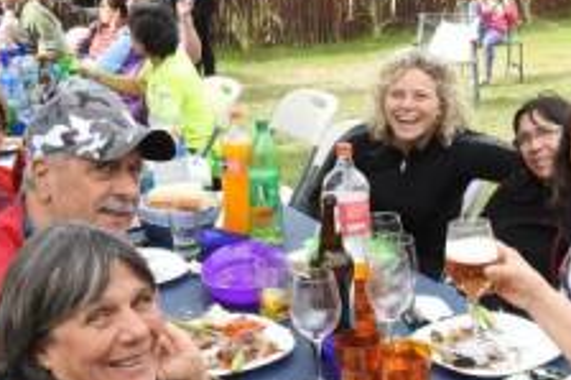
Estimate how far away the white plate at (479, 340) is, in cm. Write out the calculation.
Opposite edges: (431, 355), (557, 348)
Real span ~ 30.2 cm
Span in pixels = sqrt((557 - 431)**2 + (355 - 348)**2) = 126 px
Focal length ~ 940 px
Depth = focal length * real span / span in pixels = 940 * 30.2 / 126 = 225.3 cm
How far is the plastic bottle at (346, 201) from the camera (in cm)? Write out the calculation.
Opposite edges: (339, 143), (362, 261)
Real span ~ 28.1 cm
Span in pixels = sqrt((362 - 339)**2 + (261 - 143)**2) = 120 px
Depth = focal length * real span / span in pixels = 940 * 28.1 / 120 = 220.1 cm
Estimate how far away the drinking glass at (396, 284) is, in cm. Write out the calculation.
Opposite edges: (392, 231), (392, 337)
Real span ~ 23.3 cm
Span in pixels = 337 - 231 = 106 px
Depth = focal length * real span / span in pixels = 940 * 23.3 / 106 = 206.6 cm
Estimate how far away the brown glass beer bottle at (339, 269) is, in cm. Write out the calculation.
Opposite edges: (320, 203), (351, 325)
Real span ~ 31.7 cm
Span in pixels = sqrt((351 - 320)**2 + (325 - 203)**2) = 126 px
Depth = focal length * real span / span in pixels = 940 * 31.7 / 126 = 236.5 cm
